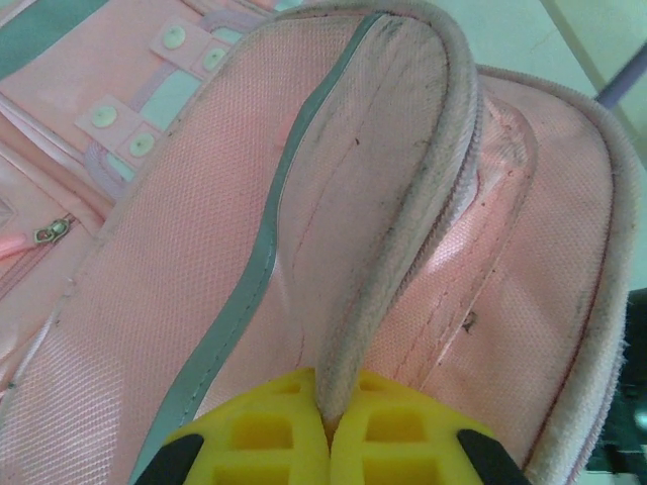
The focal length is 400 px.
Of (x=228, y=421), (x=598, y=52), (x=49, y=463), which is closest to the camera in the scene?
(x=228, y=421)

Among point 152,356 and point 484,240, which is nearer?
point 484,240

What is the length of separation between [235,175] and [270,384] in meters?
0.094

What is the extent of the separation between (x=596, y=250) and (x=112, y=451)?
6.38 inches

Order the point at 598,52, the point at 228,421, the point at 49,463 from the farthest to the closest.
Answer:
1. the point at 598,52
2. the point at 49,463
3. the point at 228,421

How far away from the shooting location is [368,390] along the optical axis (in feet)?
0.257

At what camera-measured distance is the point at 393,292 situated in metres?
0.078

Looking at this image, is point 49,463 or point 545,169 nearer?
point 545,169

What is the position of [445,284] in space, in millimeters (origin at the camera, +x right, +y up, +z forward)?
(29, -10, 94)

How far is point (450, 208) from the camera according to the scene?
80mm

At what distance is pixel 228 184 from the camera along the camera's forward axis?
154mm

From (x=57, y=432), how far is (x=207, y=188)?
104 millimetres

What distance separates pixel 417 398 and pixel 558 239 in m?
0.052

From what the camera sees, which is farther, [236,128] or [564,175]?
[236,128]

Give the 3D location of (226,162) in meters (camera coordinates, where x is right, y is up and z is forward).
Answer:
(-0.038, 0.031, 0.155)

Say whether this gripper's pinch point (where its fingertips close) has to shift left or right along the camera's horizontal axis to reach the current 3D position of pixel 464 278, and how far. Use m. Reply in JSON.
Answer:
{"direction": "right", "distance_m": 0.032}

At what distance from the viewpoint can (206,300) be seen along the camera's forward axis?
0.481 ft

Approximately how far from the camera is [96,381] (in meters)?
0.146

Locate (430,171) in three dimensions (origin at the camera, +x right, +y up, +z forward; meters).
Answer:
(0.022, 0.014, 0.081)

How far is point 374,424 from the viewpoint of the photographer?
0.070m

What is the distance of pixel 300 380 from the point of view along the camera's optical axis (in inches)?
3.29

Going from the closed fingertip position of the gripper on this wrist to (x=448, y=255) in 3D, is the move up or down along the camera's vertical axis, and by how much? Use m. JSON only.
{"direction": "up", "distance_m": 0.032}

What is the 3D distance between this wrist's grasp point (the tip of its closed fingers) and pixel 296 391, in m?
0.017

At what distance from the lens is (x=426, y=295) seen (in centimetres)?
9.2

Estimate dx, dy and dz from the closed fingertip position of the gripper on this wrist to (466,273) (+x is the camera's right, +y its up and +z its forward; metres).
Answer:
(0.033, 0.027, 0.002)

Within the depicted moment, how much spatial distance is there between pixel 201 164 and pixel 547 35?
49.4cm
